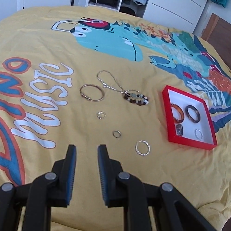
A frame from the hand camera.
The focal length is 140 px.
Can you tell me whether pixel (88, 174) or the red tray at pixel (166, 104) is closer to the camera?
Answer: Pixel (88, 174) is closer.
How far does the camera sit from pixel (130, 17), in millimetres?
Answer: I'd say 1038 millimetres.
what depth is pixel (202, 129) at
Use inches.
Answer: Roughly 18.3 inches.
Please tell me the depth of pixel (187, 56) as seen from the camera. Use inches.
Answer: 33.6 inches.
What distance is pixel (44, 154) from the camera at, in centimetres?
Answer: 24.6 centimetres from the camera.
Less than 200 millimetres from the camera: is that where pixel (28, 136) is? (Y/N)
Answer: N
